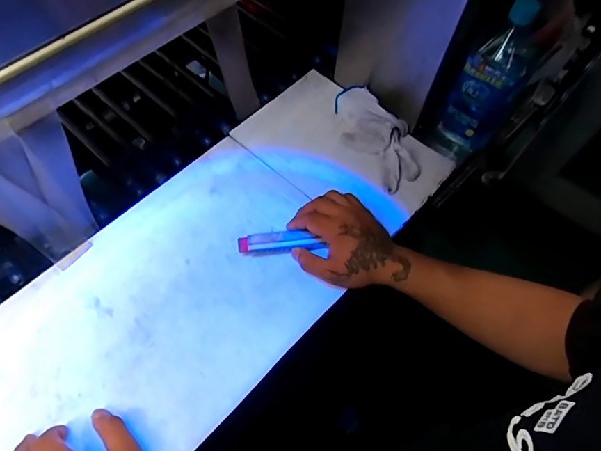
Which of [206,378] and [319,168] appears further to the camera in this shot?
[319,168]

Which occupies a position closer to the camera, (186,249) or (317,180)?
(186,249)

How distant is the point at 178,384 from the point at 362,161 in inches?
15.69

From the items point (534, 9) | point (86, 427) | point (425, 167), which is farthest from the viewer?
point (425, 167)

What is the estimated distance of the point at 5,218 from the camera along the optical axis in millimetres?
456

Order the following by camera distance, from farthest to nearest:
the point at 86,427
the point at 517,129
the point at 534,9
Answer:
the point at 517,129
the point at 534,9
the point at 86,427

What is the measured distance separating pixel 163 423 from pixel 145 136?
460 mm

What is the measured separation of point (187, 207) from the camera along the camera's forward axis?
56.8 centimetres

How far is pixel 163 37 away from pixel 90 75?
90mm

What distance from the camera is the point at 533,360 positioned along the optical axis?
1.523 ft

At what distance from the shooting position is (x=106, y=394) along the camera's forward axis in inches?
17.95

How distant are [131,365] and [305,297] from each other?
22.0 cm

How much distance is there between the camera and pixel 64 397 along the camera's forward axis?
1.491 ft

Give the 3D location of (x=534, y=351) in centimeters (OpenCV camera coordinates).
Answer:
(26.5, 14.3, 46.1)

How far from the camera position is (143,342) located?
0.485 metres

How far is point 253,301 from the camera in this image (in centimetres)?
51.1

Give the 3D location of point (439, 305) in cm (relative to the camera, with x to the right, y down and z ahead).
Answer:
(16.8, 9.6, 49.0)

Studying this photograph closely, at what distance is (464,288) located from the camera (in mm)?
481

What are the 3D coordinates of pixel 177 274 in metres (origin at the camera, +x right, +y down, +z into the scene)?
(-0.160, 0.063, 0.527)

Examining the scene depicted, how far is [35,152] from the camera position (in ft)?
1.398

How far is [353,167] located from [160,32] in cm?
31.9

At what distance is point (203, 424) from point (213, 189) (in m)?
0.304

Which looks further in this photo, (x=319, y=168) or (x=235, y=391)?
(x=319, y=168)
